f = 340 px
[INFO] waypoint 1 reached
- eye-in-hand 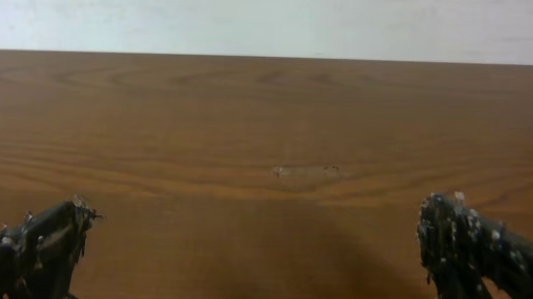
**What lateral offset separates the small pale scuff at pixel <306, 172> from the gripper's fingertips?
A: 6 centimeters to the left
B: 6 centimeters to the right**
B: 6 centimeters to the right

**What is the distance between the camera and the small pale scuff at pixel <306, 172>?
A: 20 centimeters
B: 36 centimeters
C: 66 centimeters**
B: 36 centimeters

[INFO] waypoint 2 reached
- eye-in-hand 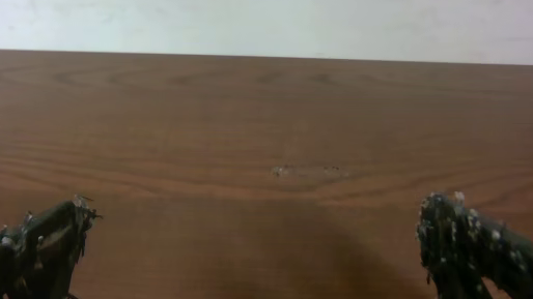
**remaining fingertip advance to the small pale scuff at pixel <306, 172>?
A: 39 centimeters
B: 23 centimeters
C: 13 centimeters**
B: 23 centimeters

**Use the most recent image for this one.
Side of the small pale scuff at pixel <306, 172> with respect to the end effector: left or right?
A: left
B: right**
B: right

